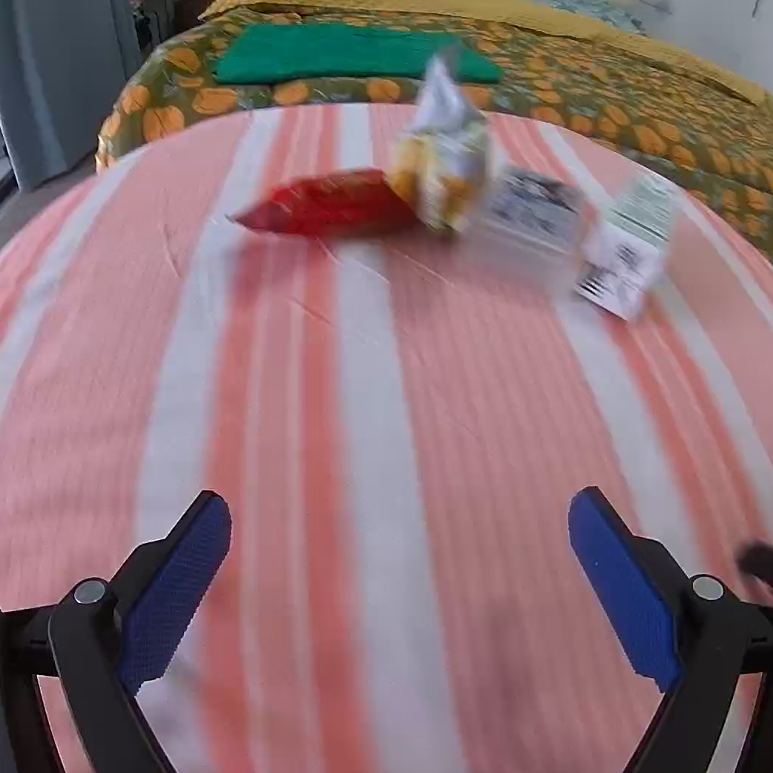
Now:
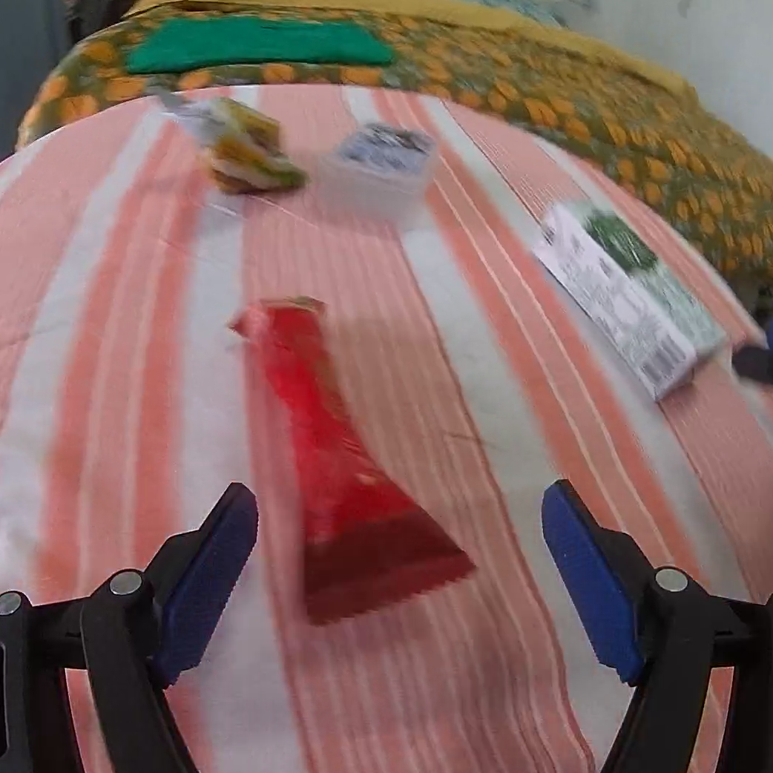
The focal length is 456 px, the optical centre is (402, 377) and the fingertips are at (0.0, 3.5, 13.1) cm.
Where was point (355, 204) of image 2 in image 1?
[504, 268]
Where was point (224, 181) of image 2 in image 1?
[360, 233]
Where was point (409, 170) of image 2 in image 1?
[560, 232]
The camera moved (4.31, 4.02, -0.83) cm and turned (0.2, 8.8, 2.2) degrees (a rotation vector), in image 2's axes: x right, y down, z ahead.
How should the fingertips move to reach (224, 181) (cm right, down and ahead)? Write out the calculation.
Same point in image 1: (360, 233)
Lens distortion: too large to triangulate
Depth by eye ~ 23.2 cm
Right of the camera ~ -10.3 cm
Down from the camera ~ -11.3 cm
From the fingertips = (right, down, depth) - fingertips = (-10.3, -11.3, 23.2) - (0.0, 3.5, 13.1) = (-10.3, -14.8, 10.1) cm
Would the fingertips close on that exact spot? no
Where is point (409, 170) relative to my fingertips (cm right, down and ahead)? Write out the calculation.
Same point in image 1: (560, 232)
Lens distortion: too large to triangulate
Depth by eye ~ 23.7 cm
Right of the camera ~ 0.4 cm
Down from the camera ~ -11.6 cm
From the fingertips = (right, down, depth) - fingertips = (0.4, -11.6, 23.7) - (0.0, 3.5, 13.1) = (0.4, -15.1, 10.6) cm
Would the fingertips close on that exact spot? no
